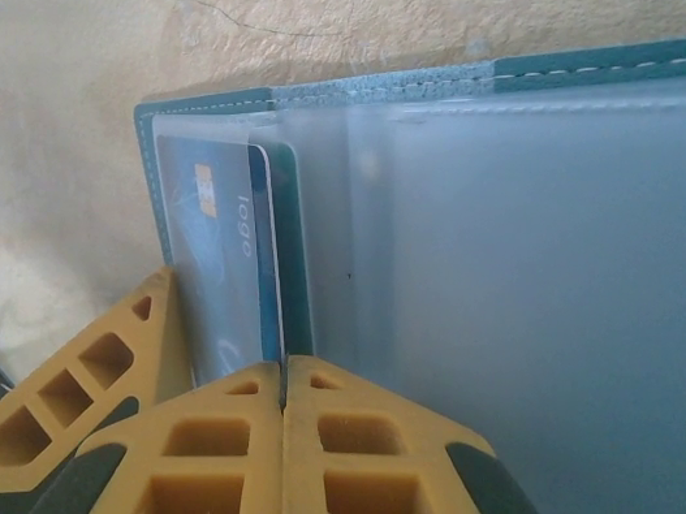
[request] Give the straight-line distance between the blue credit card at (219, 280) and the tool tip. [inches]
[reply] 1.4
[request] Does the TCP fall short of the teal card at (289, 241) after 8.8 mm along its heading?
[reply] yep
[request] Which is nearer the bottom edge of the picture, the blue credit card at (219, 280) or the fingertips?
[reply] the fingertips
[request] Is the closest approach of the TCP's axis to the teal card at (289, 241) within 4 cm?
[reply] yep
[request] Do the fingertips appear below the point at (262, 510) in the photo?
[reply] nope
